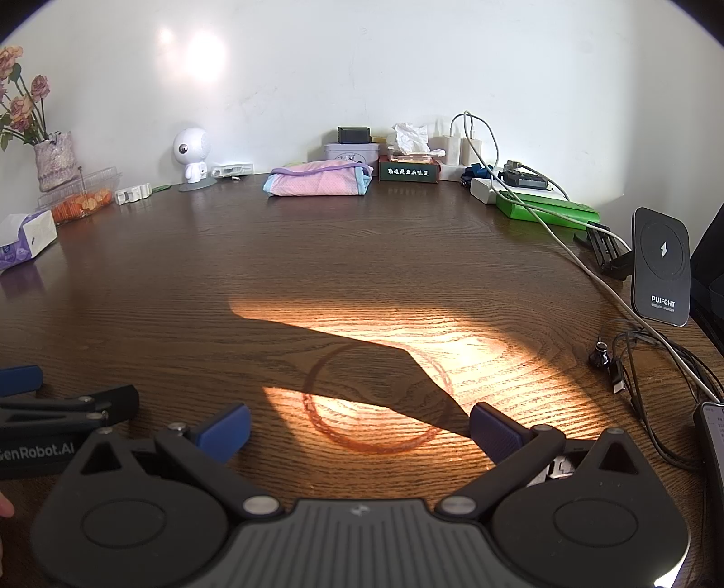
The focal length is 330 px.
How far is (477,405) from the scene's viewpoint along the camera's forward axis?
0.463 feet

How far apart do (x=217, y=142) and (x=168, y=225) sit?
340mm

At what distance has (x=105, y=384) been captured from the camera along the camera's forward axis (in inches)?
6.61

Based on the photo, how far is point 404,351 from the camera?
0.639ft

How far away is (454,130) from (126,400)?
654 millimetres

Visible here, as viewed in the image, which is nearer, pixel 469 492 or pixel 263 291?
pixel 469 492

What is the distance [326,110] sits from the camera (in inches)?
22.25

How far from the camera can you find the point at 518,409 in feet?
0.519

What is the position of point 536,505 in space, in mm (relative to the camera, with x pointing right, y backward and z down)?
(33, -51, 33)

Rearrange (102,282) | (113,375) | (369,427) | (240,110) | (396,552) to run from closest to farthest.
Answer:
(396,552) < (369,427) < (113,375) < (102,282) < (240,110)

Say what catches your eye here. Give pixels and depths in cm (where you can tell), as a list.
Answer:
- upright black rounded-rectangle charger (662,268)
- dark green box (408,171): 52.8 cm

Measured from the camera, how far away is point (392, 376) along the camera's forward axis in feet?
0.588

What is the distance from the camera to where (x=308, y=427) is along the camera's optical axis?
153 millimetres

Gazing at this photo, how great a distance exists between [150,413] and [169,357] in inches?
1.80

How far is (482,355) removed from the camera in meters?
0.191

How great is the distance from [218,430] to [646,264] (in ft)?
0.925

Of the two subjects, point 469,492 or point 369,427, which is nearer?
point 469,492

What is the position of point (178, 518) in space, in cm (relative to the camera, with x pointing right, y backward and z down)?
(-3.2, -4.7, 3.4)
